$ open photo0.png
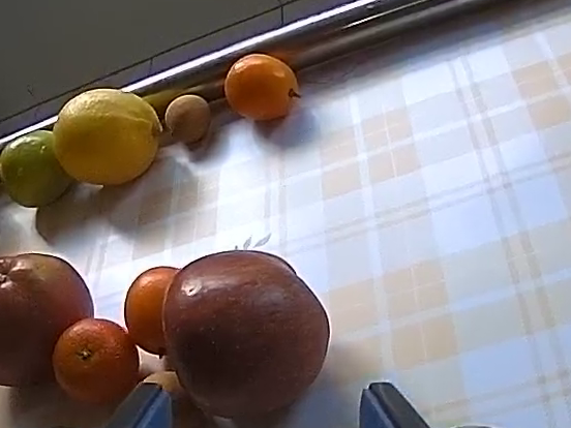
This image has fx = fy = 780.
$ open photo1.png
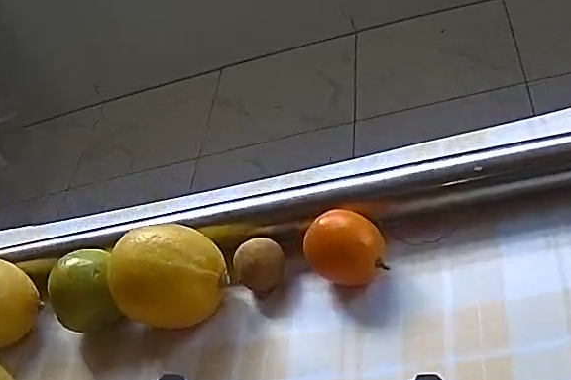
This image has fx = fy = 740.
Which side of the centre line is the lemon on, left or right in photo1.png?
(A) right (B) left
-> B
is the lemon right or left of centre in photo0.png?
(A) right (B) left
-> B
